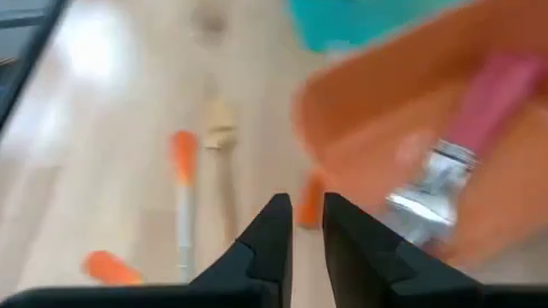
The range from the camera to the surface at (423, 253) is 69 millimetres.
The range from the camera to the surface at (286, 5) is 400 millimetres.
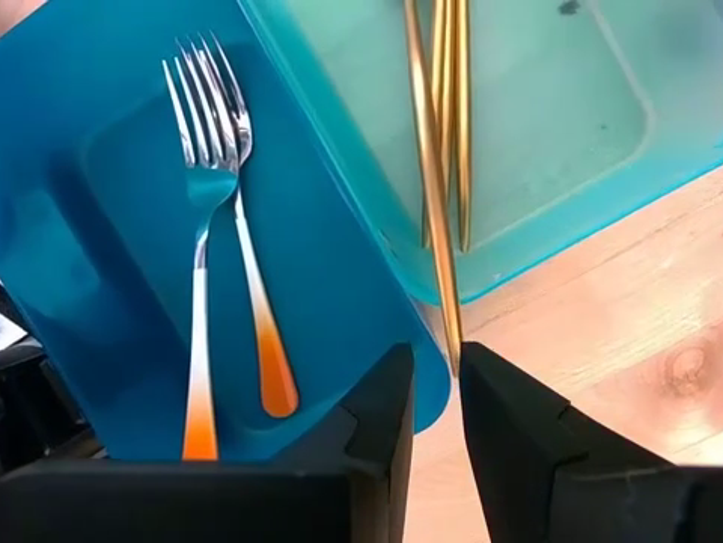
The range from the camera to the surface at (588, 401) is 220 millimetres.
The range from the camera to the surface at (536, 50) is 205 millimetres.
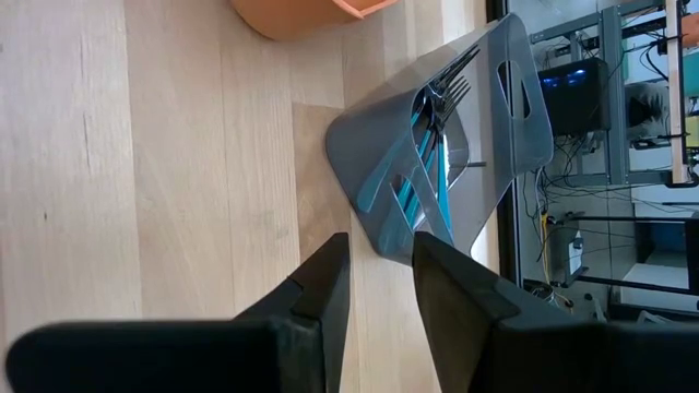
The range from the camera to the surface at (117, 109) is 166 millimetres.
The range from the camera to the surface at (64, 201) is 152 millimetres.
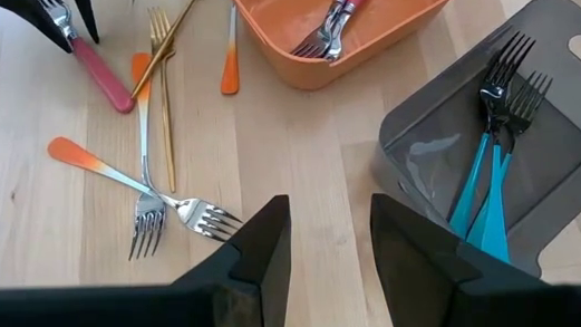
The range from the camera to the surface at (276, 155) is 328 millimetres.
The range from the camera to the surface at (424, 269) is 70 millimetres.
